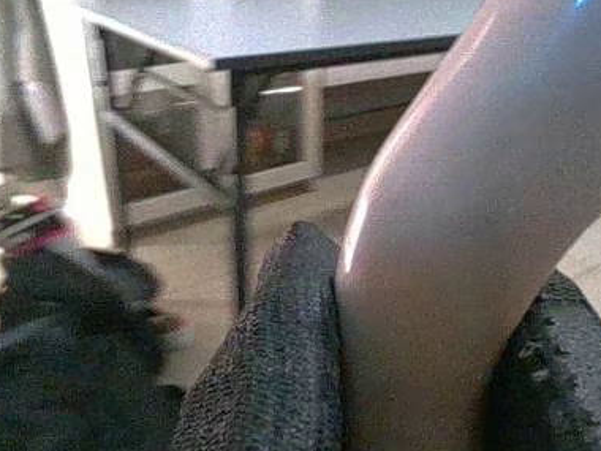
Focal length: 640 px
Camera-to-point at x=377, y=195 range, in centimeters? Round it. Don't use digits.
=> Seven centimetres
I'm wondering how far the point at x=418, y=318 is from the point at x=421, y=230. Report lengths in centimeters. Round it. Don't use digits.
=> One centimetre
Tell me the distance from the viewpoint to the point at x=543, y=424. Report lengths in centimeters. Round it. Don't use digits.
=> Six centimetres
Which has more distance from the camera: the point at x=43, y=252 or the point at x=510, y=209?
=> The point at x=43, y=252
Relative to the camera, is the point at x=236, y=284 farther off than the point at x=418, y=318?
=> Yes
